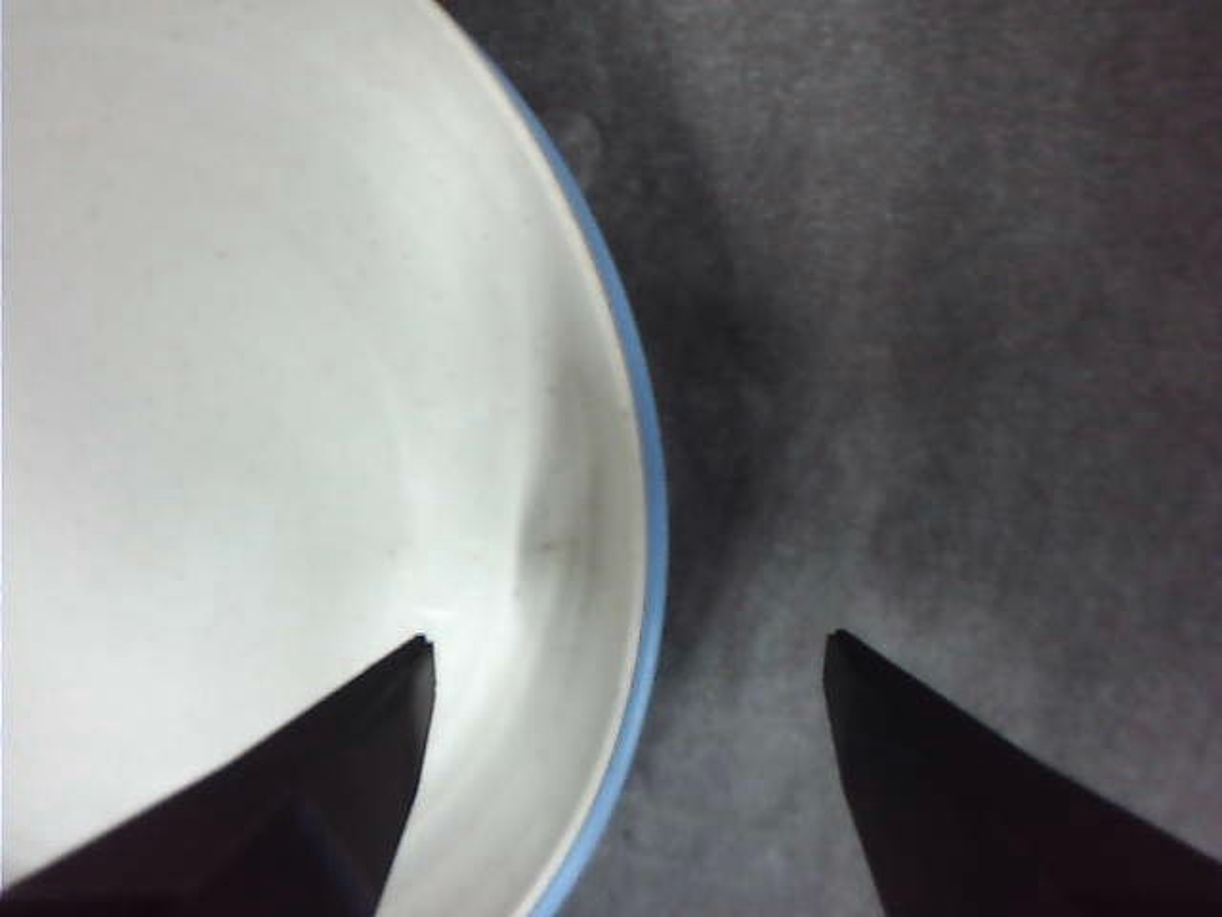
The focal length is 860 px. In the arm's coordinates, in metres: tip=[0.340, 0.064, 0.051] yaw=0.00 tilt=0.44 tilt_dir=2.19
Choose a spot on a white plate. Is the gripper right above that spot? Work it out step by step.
White plate: at (329, 405)
Spot straight below the gripper: (633, 662)
Gap right in the picture ≈ -0.060 m
Gap up in the picture ≈ 0.037 m
Picture right, in the arm's axes = (cos(yaw), sin(yaw)) = (cos(0.00), sin(0.00)) = (1.000, 0.000)
Picture up, in the arm's axes = (-sin(yaw), cos(yaw)) = (0.000, 1.000)
Move = gap right × picture right + gap up × picture up = -0.060 × (1.000, 0.000) + 0.037 × (0.000, 1.000) = (-0.060, 0.037) m
New position = tip + move = (0.340, 0.064) + (-0.060, 0.037) = (0.280, 0.101) m
Distance to move = √((-0.060)² + 0.037²) = 0.070 m
Lined up (within 0.02 m)? 0.070 ≥ 0.02, so no
